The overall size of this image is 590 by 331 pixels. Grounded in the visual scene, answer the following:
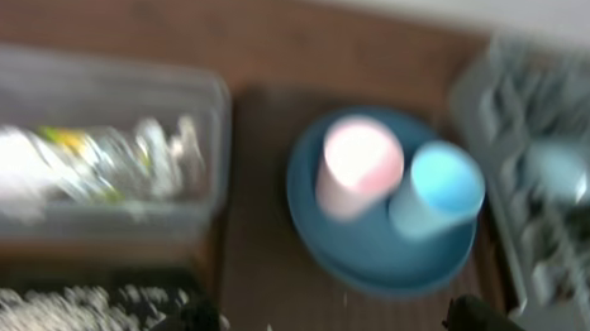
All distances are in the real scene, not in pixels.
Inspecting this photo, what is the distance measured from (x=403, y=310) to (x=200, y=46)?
0.383m

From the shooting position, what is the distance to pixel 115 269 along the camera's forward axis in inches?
14.42

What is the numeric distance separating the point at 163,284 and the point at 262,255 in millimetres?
90

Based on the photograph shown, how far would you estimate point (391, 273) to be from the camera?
0.405 m

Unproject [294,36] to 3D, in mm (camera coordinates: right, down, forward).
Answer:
(1, -174, 557)

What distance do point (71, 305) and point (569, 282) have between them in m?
0.428

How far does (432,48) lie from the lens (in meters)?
0.606

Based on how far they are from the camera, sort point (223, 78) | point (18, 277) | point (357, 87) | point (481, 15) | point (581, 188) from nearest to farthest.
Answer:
point (18, 277)
point (581, 188)
point (223, 78)
point (357, 87)
point (481, 15)

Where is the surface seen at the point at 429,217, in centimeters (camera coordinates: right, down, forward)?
(12.5, 4.9, 37.1)

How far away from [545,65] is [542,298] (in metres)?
0.305

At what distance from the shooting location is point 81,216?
0.318 meters

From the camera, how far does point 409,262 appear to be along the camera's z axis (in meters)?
0.415

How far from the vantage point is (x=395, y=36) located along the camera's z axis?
602 mm

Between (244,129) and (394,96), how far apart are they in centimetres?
20.8

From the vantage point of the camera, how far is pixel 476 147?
48.9cm

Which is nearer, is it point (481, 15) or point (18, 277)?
point (18, 277)

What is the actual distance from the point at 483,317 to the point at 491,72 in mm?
471

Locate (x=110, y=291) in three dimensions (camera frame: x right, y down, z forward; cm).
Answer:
(-15.3, 10.6, 35.6)

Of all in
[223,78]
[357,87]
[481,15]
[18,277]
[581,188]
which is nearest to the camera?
[18,277]

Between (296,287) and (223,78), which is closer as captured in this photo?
(296,287)

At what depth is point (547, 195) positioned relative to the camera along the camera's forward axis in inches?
15.13

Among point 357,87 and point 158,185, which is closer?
point 158,185

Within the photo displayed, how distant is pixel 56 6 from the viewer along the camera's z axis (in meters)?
0.500
